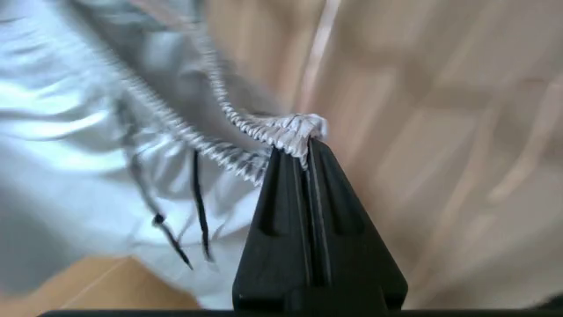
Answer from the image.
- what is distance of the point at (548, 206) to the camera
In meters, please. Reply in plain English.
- Depth: 0.574 m.
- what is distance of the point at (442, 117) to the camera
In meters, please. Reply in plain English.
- Depth: 0.580 m.
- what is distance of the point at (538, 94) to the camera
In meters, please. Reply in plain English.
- Depth: 0.479 m.
